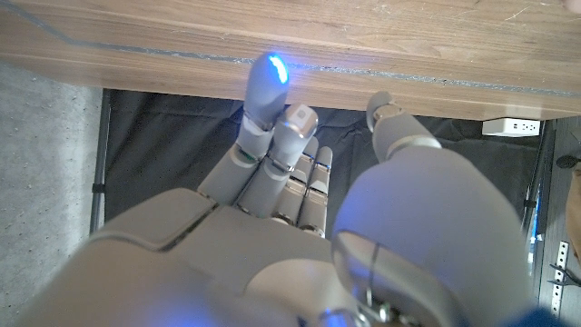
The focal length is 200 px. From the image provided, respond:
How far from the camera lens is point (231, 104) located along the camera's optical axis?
0.629m

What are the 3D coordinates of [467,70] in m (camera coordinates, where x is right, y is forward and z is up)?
(0.303, 0.353, 0.163)

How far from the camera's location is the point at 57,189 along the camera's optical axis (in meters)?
0.537

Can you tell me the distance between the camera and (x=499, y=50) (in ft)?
0.951

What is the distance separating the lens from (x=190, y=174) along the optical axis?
62.8cm

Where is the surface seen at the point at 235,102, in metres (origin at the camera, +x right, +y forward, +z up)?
(-0.183, 0.630, 0.198)

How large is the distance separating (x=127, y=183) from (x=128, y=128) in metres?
0.154

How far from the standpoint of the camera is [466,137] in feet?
2.457

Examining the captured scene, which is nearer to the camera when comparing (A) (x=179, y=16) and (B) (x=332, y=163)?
(A) (x=179, y=16)

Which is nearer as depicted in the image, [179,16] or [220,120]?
[179,16]

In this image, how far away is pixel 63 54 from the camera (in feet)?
1.194

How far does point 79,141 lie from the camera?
1.912 ft

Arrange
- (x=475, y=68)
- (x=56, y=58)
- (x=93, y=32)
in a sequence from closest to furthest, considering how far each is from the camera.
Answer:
(x=93, y=32) → (x=475, y=68) → (x=56, y=58)

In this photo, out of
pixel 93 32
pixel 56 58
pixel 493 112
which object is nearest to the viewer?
pixel 93 32

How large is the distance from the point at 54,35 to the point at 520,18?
2.046 ft

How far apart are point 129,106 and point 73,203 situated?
301 millimetres

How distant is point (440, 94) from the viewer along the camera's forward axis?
1.587 ft

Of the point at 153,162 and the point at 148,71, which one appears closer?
the point at 148,71

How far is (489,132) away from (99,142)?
125.7 centimetres

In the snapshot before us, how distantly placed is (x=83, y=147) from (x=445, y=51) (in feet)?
2.928

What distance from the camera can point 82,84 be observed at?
526 mm

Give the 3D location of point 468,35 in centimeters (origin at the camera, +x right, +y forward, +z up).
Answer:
(22.6, 26.0, 16.1)

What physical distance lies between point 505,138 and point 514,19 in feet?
2.561
